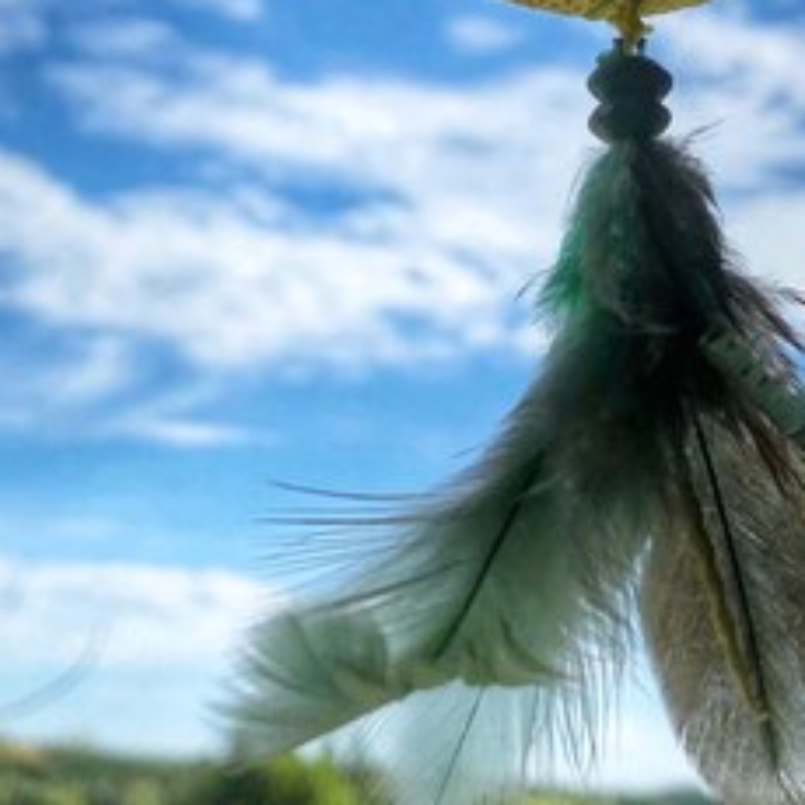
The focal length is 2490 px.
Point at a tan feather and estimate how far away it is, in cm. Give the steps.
Location: (761, 617)
Edges: (726, 407), (792, 803)
Size in pixels = sqrt((792 - 726)^2 + (803 - 407)^2) = 401 px
Actual size ≈ 4.9 cm
Depth = focal length * actual size / size in pixels = 2490 * 4.9 / 401 = 30.4 cm
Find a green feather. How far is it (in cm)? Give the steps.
Location: (624, 533)
Edges: (239, 750), (799, 379)
Size in pixels = sqrt((799 - 239)^2 + (750 - 379)^2) = 672 px
Actual size ≈ 8.3 cm
Depth = focal length * actual size / size in pixels = 2490 * 8.3 / 672 = 30.8 cm
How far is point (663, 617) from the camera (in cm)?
31.1
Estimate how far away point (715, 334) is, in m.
0.317
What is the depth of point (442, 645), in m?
0.298
